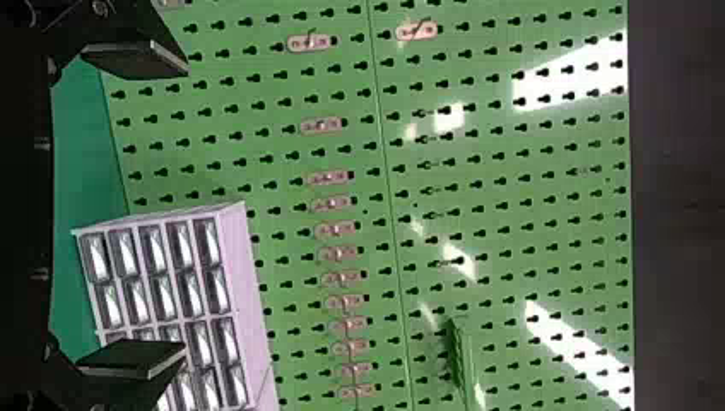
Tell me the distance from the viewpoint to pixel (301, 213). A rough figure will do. 718 mm
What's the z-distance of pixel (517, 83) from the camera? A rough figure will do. 708 mm
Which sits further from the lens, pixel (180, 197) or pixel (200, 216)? pixel (180, 197)
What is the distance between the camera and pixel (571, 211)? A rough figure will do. 750 mm
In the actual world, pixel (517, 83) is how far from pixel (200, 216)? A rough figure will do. 616 mm
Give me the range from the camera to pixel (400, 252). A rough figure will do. 741 mm
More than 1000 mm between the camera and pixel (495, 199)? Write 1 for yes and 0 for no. 0
